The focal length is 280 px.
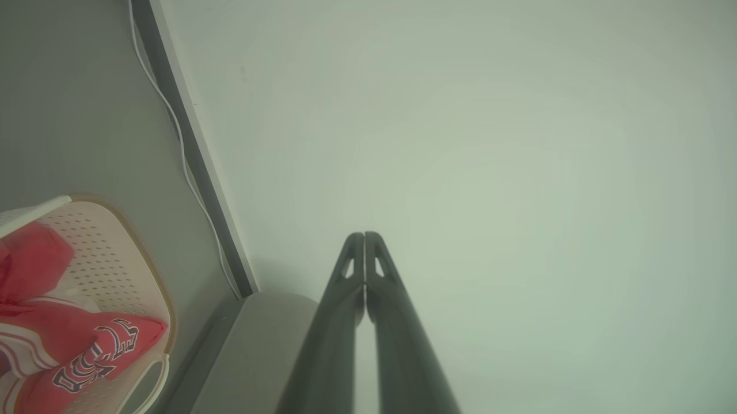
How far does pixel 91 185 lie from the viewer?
48.2 cm

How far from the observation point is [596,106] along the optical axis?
635 mm

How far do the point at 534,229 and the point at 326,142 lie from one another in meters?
0.631

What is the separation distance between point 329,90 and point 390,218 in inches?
14.68

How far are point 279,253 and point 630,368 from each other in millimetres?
1416

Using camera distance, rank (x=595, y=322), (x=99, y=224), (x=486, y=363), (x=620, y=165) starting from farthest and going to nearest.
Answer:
(x=486, y=363)
(x=595, y=322)
(x=620, y=165)
(x=99, y=224)

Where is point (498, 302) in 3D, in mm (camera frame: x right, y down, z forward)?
(433, 282, 946)

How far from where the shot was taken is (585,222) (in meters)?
0.788

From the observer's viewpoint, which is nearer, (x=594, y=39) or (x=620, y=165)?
(x=594, y=39)

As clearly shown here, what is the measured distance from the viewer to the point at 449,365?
3.725 feet

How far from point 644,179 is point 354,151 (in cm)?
76.4

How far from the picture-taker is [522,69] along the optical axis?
0.607 metres

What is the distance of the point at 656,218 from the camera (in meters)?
0.759

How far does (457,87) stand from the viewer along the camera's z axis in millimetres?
633

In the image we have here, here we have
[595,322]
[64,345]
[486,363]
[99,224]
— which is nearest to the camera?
[64,345]

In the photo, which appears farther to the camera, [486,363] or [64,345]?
[486,363]

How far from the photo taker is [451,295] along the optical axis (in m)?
0.944

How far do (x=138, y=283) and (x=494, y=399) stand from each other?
1422 mm

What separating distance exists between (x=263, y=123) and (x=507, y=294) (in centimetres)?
89.5

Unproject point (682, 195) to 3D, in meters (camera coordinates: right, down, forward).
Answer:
(0.842, -0.065, 0.718)

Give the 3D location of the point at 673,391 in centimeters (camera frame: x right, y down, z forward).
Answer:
(130.5, 74.6, 111.7)

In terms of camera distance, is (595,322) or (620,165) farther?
(595,322)

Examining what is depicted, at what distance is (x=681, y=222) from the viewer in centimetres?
75.7
